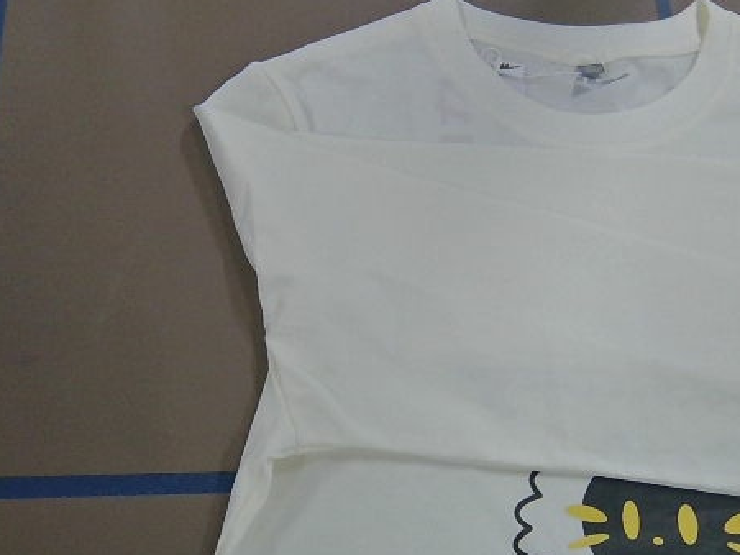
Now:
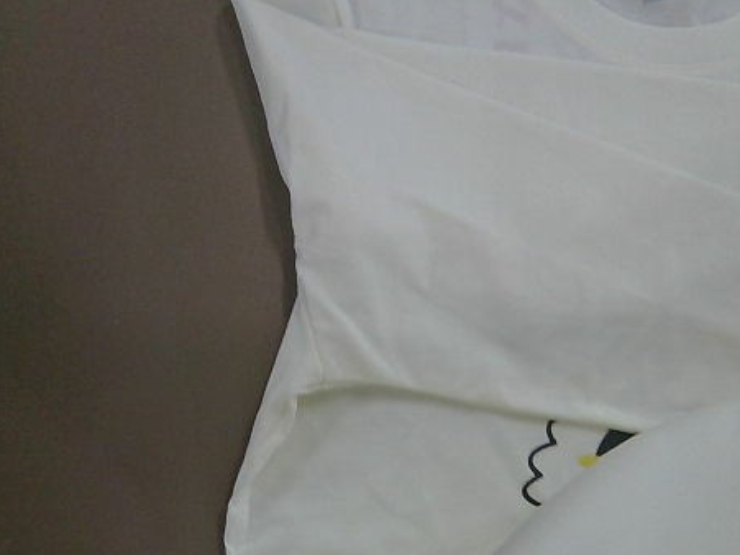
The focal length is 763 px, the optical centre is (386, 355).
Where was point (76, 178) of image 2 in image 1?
out of view
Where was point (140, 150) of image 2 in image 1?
out of view
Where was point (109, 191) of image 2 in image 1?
out of view
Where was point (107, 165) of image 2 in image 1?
out of view
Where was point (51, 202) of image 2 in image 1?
out of view
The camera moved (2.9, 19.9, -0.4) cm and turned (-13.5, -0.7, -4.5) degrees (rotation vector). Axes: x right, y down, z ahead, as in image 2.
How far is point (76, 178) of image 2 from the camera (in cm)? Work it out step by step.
In image 1: out of view, so can't triangulate
Depth ≈ 35.6 cm
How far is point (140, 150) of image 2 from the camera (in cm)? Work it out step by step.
In image 1: out of view, so can't triangulate
Depth ≈ 36.1 cm
